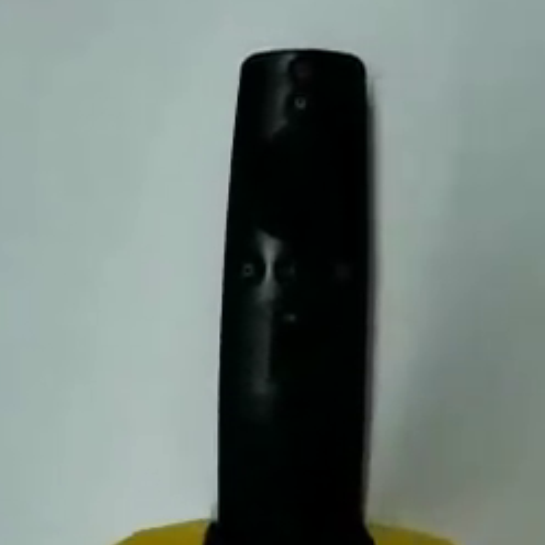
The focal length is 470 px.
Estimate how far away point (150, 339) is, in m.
0.13
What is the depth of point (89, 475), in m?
0.13
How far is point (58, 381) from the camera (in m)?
0.13
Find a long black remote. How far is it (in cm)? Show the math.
Pixel: (295, 343)
Endpoints: (223, 317), (368, 319)
Size in pixels = √((368 − 223)² + (319 − 317)²) = 145 px
Actual size ≈ 3.6 cm
Distance from the camera = focal length × actual size / size in pixels = 470 × 3.6 / 145 = 11.7 cm
